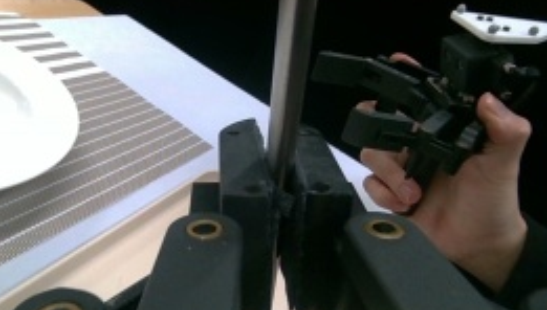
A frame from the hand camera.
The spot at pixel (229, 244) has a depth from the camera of 7 cm.
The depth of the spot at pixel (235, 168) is 9 cm.
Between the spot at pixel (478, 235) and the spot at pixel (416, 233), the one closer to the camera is the spot at pixel (416, 233).
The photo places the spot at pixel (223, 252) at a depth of 7 cm.
